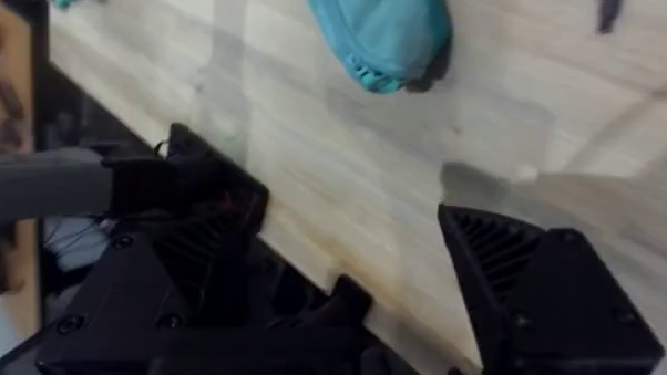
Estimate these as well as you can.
### If you stretched a string from the spot at 276,22 straight to the spot at 346,306, how long would it be (centimetres)? Tell me briefly.
Around 31.1 cm, point to point.

### Compute the depth of the spot at 175,8 in camera coordinates. Give it in centimetres. Tell me briefly.
53.6 cm, roughly.

### Please tell me the depth of the spot at 276,22 as seen from the camera. Give it in centimetres. Tell me briefly.
43.2 cm, roughly.

### how far away is the spot at 346,306 from the camera in this shot
Give it in centimetres. Tell me briefly.
Somewhere near 42.6 cm.

### Give the depth of the spot at 276,93 relative to the camera. Give it in centimetres. Tell me briefly.
It's roughly 45.3 cm from the lens.

